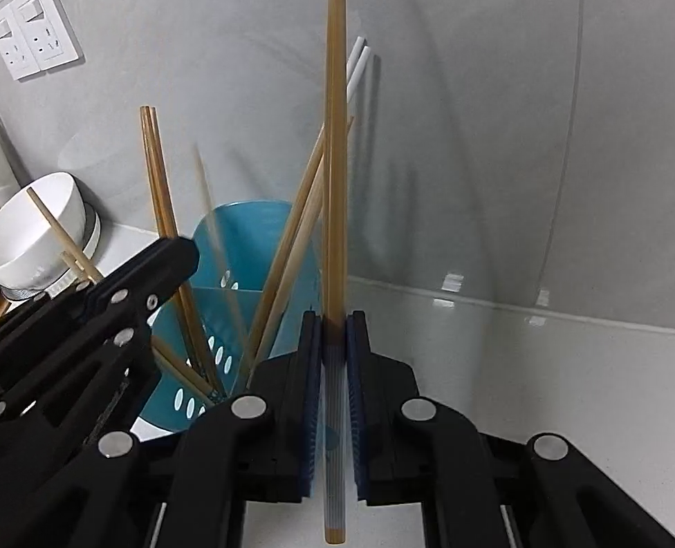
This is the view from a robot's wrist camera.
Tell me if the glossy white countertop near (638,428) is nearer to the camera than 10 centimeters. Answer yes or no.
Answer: no
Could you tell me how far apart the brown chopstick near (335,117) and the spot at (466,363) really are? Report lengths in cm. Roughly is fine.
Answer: 25 centimeters
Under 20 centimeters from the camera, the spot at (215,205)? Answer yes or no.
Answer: no
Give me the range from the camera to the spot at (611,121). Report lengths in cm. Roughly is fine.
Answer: 18 centimeters
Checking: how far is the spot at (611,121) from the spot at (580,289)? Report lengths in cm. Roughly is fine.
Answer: 15 centimeters
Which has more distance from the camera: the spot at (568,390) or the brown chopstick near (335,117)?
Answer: the spot at (568,390)
